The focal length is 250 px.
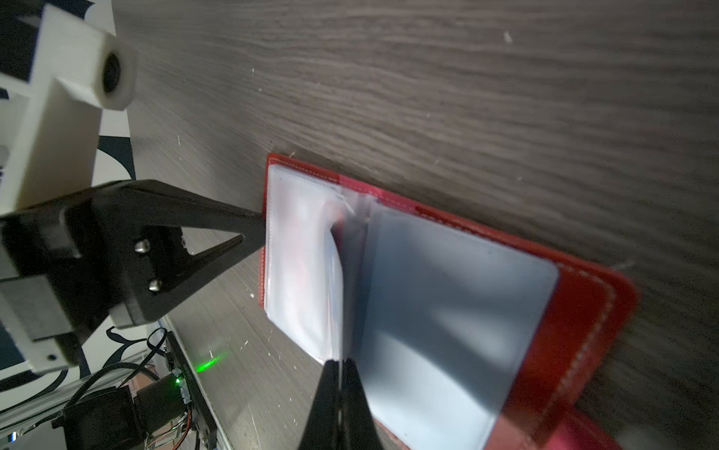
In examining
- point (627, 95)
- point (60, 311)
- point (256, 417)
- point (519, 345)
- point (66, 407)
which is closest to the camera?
point (627, 95)

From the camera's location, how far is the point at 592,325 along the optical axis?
0.225 feet

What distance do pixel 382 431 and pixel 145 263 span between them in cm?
14.7

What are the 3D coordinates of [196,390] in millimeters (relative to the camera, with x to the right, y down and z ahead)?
(-239, 244, 399)

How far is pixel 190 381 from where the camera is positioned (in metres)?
0.41

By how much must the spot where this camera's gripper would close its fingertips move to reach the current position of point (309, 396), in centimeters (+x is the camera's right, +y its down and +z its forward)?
(-2.6, 6.2, 8.4)

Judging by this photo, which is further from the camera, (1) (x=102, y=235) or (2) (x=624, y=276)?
(1) (x=102, y=235)

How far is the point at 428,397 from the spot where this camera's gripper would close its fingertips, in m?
0.04

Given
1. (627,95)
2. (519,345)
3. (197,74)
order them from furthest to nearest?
(197,74) > (519,345) > (627,95)

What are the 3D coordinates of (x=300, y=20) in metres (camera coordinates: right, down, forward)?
(-0.022, -0.090, 0.118)

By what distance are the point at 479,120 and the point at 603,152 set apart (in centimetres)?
3.0

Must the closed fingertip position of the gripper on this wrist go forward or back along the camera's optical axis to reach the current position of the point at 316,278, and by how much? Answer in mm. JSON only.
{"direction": "forward", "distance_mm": 37}

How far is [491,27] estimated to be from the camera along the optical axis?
0.07m

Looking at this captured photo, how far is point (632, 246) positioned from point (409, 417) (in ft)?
0.32

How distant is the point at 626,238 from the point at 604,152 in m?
0.02

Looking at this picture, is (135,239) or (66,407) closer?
(135,239)

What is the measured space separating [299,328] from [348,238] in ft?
0.23

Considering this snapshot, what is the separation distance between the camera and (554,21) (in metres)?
0.06

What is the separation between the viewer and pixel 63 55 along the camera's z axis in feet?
0.34

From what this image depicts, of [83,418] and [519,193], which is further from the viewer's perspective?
[83,418]

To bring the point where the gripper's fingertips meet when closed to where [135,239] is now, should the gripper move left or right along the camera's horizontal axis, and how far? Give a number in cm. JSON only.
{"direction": "left", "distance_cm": 10.2}

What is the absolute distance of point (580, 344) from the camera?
0.07 m

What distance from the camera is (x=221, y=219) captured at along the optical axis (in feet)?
0.46

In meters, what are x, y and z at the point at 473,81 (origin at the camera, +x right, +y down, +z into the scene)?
(0.038, -0.041, 0.076)

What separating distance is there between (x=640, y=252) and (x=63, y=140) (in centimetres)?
20.8

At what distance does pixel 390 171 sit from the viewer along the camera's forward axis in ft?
0.33

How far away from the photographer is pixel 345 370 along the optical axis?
3.34 inches
